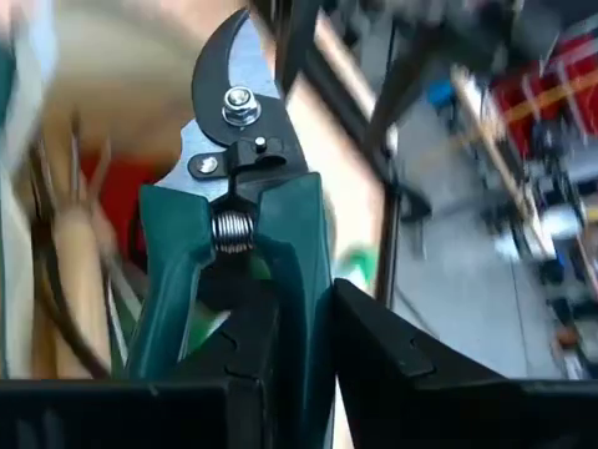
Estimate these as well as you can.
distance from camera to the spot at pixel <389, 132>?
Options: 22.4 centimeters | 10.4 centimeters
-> 22.4 centimeters
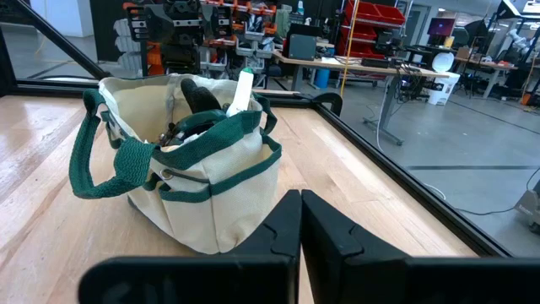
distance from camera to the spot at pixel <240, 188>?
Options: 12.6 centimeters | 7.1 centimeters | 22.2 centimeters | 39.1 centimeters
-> 22.2 centimeters
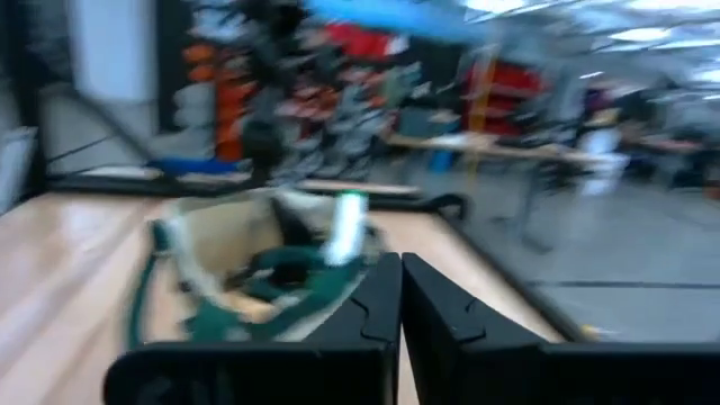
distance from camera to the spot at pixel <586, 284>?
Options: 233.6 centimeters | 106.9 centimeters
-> 233.6 centimeters
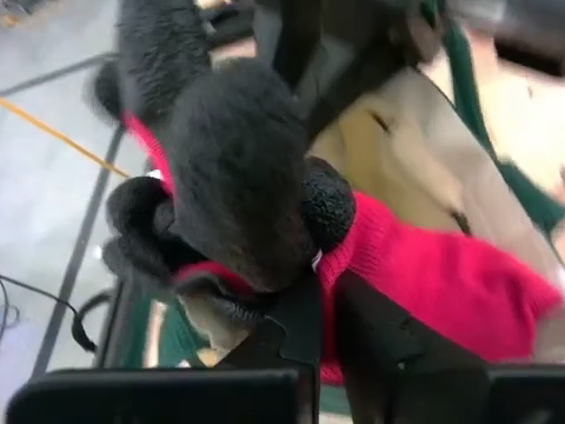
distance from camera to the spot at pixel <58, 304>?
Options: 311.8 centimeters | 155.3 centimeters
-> 155.3 centimeters
